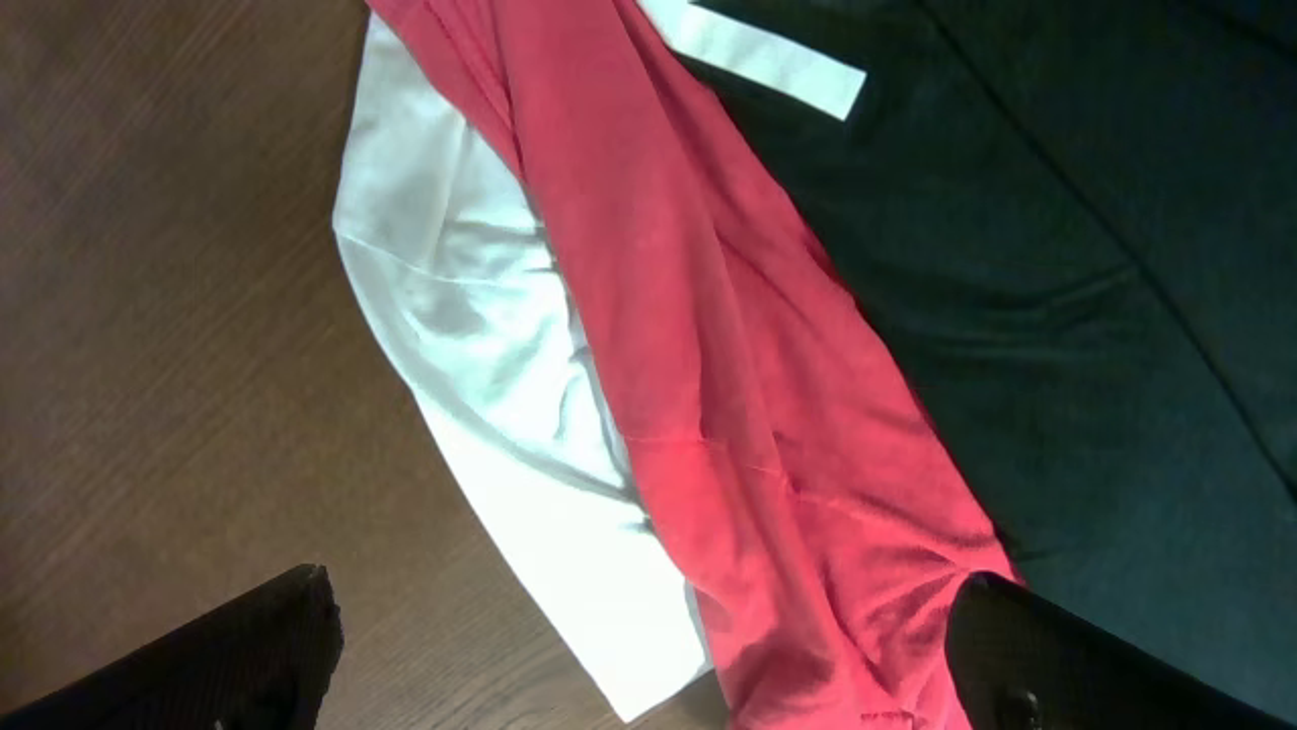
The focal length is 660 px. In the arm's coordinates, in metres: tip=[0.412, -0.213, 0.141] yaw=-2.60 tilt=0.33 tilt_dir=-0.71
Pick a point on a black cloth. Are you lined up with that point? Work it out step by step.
Black cloth: pixel (1042, 195)
Where the gripper would land: (684, 421)
Offset right in the image ~ 0.108 m
Offset up in the image ~ 0.074 m
Image right, in the arm's axes = (cos(yaw), sin(yaw)) = (cos(-2.60), sin(-2.60)) = (-0.857, -0.516)
Image up, in the arm's axes = (-sin(yaw), cos(yaw)) = (0.516, -0.857)
Move = offset right * image right + offset up * image up = 0.108 * (-0.857, -0.516) + 0.074 * (0.516, -0.857) = (-0.054, -0.119) m
New position = tip + move = (0.412, -0.213) + (-0.054, -0.119) = (0.358, -0.332) m
Distance to move = sqrt((-0.054)**2 + (-0.119)**2) = 0.131 m
Lined up (within 0.02 m)? 0.131 >= 0.02, so no
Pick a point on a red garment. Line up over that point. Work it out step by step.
Red garment: pixel (821, 526)
Where the gripper would land: (684, 421)
Offset right in the image ~ 0.048 m
Offset up in the image ~ -0.037 m
Image right, in the arm's axes = (cos(yaw), sin(yaw)) = (cos(-2.60), sin(-2.60)) = (-0.857, -0.516)
Image up, in the arm's axes = (-sin(yaw), cos(yaw)) = (0.516, -0.857)
Move = offset right * image right + offset up * image up = 0.048 * (-0.857, -0.516) + (-0.037) * (0.516, -0.857) = (-0.060, 0.007) m
New position = tip + move = (0.412, -0.213) + (-0.060, 0.007) = (0.352, -0.206) m
Distance to move = sqrt((-0.060)**2 + 0.007**2) = 0.060 m
Lined up to begin with (within 0.02 m)? 0.060 >= 0.02, so no
